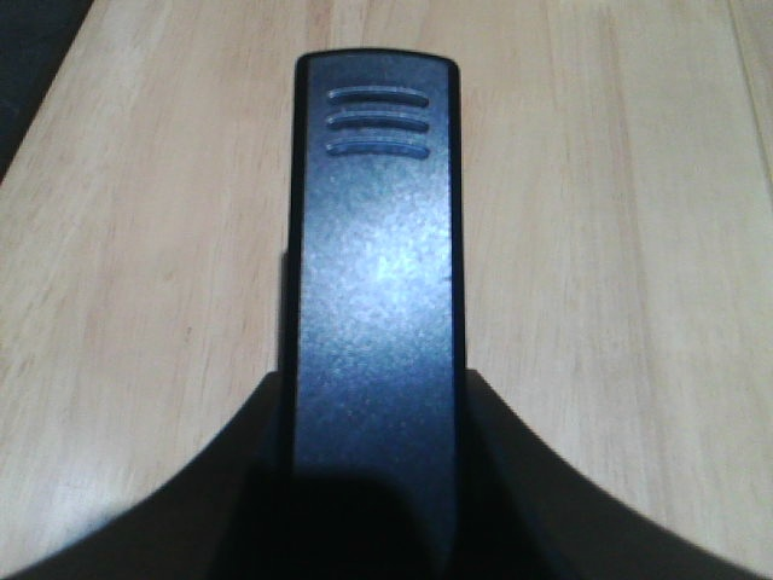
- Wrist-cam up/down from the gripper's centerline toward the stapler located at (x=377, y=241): up
